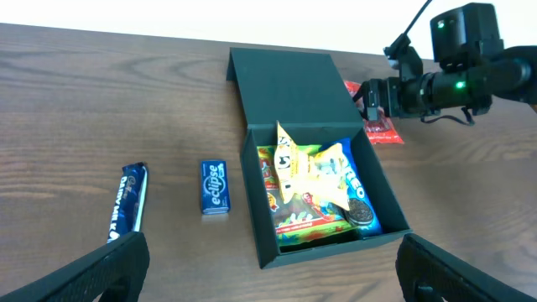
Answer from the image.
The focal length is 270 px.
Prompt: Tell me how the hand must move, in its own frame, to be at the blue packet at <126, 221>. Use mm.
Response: left 178 millimetres, down 154 millimetres and forward 191 millimetres

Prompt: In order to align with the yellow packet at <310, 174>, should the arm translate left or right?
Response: right

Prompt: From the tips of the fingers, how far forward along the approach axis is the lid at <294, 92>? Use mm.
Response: approx. 379 millimetres

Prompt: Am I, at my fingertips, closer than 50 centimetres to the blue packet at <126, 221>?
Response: yes

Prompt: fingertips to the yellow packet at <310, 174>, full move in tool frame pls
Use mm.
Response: right 59 millimetres, down 136 millimetres and forward 275 millimetres

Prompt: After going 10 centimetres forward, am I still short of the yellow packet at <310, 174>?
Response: yes

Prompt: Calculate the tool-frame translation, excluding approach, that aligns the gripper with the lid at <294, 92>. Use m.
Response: right 0.038 metres and down 0.039 metres

